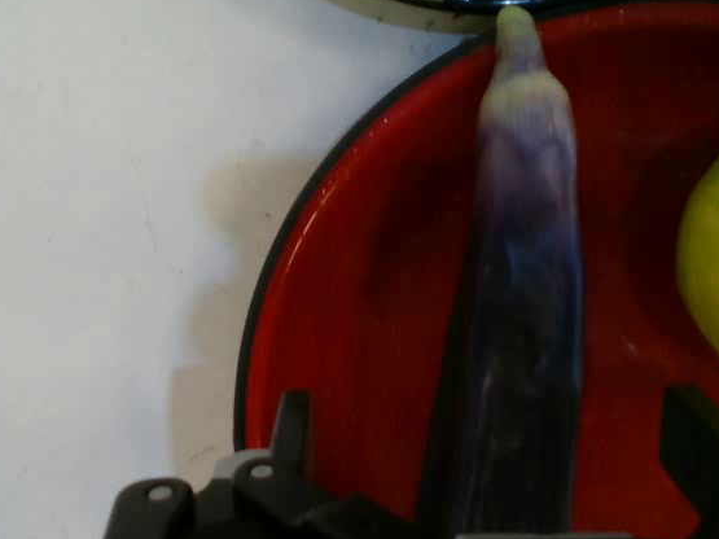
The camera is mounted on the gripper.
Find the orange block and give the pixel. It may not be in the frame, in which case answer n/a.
n/a

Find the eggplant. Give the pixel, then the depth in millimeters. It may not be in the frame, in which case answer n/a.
(524, 311), 213 mm

